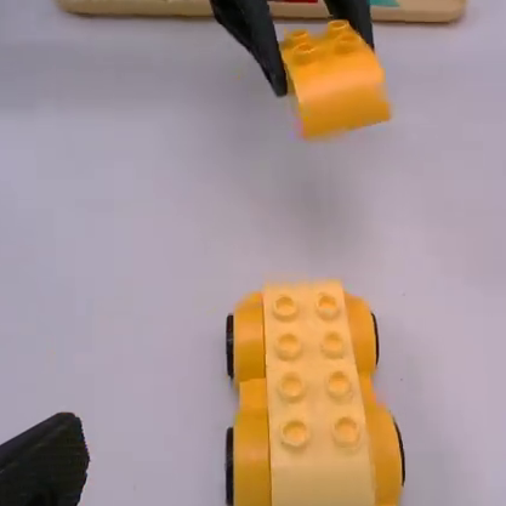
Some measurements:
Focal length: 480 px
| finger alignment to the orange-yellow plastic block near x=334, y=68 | 1 cm right, 6 cm up |
